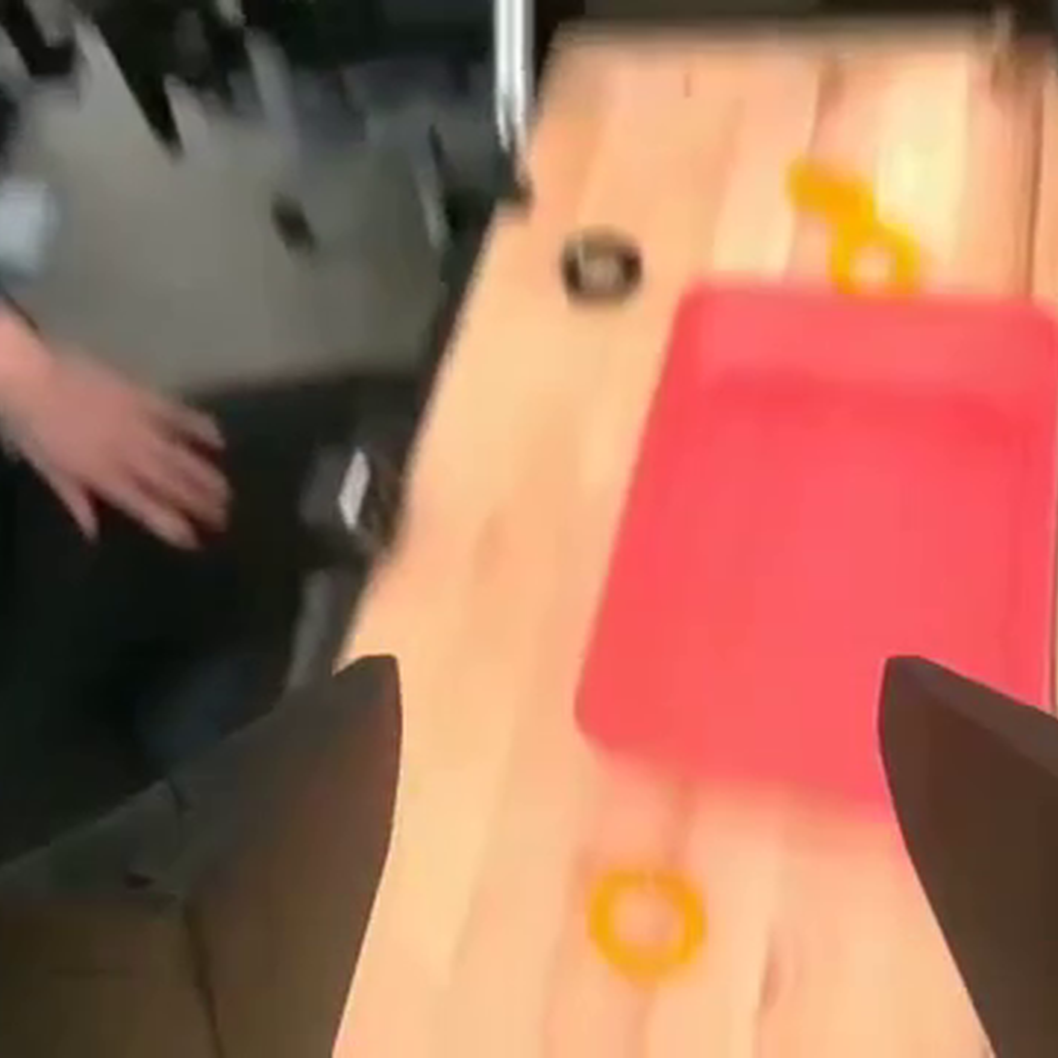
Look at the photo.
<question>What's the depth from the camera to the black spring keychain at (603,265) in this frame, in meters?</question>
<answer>Maybe 0.598 meters.</answer>
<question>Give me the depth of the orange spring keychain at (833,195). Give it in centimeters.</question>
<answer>Close to 58.9 centimeters.</answer>
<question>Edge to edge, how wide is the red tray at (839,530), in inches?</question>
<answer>That'd be about 8.4 inches.</answer>
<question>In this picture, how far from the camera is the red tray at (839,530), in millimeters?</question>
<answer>It's about 490 millimeters away.</answer>
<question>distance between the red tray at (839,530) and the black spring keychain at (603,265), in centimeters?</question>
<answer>Approximately 23.0 centimeters.</answer>
